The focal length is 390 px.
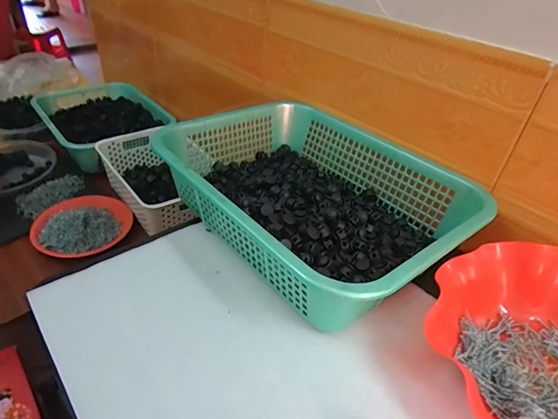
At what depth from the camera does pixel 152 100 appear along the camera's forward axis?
129.6cm

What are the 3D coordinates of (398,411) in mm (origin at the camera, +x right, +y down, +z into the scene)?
(110, 186, 365)

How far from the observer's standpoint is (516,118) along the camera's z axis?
18.04 inches

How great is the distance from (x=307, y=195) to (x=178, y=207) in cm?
32.5

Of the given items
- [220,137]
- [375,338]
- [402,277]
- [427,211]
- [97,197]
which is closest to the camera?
[402,277]

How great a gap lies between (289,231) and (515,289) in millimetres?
258

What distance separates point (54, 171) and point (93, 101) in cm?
38.5

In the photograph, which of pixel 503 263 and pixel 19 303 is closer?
pixel 503 263

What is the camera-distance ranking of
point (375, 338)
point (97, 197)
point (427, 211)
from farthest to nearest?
point (97, 197) > point (427, 211) > point (375, 338)

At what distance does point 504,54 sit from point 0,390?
89.0 centimetres

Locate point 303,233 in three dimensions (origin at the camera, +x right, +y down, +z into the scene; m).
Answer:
(0.029, 0.028, 0.469)

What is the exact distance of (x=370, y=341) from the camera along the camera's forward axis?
420 millimetres

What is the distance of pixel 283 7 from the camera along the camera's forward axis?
656 millimetres

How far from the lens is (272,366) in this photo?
15.29 inches

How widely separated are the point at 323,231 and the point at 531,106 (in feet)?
0.876

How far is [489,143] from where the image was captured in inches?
19.31

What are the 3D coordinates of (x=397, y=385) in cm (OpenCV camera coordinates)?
(11.6, 17.3, 38.9)

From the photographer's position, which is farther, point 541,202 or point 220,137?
point 220,137

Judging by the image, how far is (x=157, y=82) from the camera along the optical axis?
1.262 m

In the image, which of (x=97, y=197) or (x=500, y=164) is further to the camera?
(x=97, y=197)

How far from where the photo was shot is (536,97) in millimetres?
437

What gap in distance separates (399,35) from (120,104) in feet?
3.094

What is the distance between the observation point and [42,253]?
749 mm
